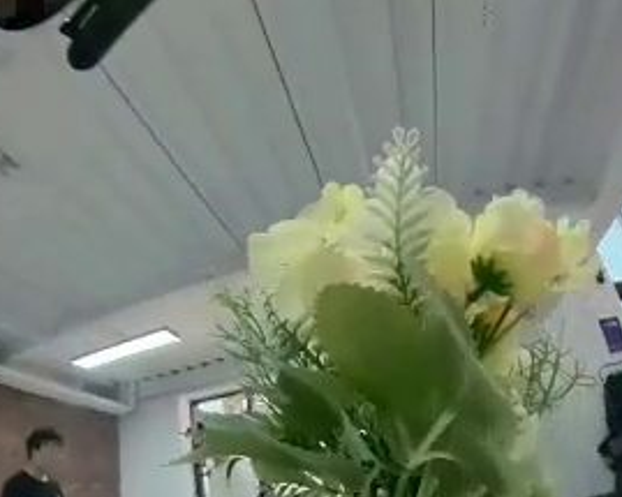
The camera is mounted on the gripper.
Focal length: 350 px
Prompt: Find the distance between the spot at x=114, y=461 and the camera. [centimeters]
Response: Around 402.3 centimeters.

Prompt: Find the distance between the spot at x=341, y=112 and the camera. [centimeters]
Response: Around 193.6 centimeters.

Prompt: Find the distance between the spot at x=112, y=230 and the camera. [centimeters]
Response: Around 239.6 centimeters.

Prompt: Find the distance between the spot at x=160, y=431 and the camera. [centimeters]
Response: Around 411.3 centimeters.

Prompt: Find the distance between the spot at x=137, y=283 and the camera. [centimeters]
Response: Around 288.4 centimeters.

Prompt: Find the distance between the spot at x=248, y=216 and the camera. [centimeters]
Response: Around 248.2 centimeters.

